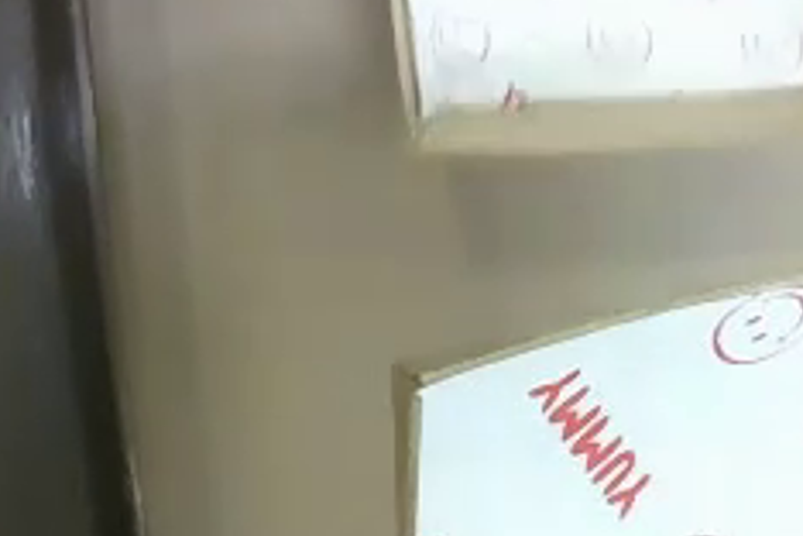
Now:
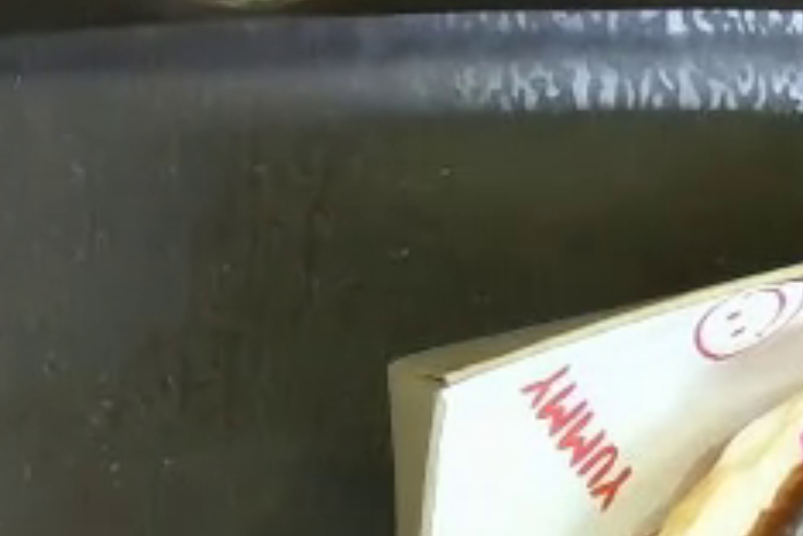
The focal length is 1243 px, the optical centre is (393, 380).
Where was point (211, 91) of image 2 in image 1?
out of view
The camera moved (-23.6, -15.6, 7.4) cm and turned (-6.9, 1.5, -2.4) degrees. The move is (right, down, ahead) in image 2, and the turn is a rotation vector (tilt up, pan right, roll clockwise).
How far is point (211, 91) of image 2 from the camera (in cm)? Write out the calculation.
Same point in image 1: out of view, so can't triangulate
Depth by eye ≈ 17.5 cm
